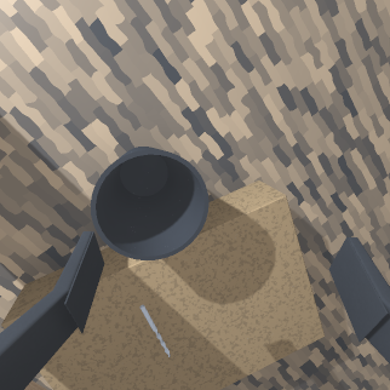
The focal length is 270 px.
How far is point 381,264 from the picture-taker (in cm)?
37.0

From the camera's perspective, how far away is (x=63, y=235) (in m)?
0.263

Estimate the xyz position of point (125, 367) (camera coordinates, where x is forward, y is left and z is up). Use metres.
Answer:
(0.258, 0.065, -0.159)

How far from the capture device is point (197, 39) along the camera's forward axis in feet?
0.780

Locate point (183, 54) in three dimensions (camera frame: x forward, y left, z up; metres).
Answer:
(0.239, 0.011, 0.125)

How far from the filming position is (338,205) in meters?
0.326

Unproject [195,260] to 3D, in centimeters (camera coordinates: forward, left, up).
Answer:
(24.1, 0.0, -5.6)

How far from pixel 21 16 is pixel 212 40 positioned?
0.154 meters

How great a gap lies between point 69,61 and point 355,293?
24.9cm

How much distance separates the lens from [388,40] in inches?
10.98

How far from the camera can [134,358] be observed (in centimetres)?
25.7

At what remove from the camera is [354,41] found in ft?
0.889

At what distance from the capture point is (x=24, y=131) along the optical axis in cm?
22.9

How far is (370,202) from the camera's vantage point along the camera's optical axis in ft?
1.101
